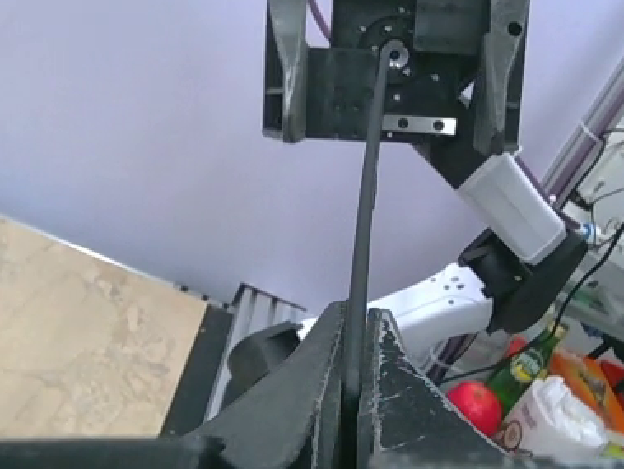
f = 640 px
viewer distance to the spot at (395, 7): 354 mm
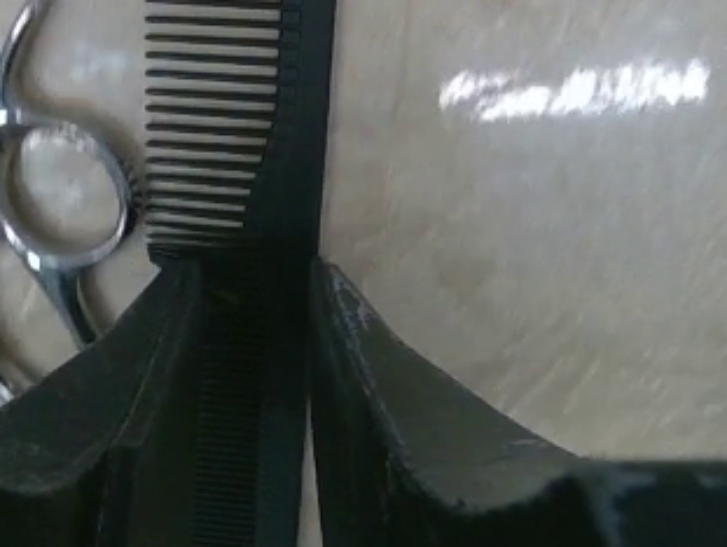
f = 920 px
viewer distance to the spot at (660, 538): 34 mm
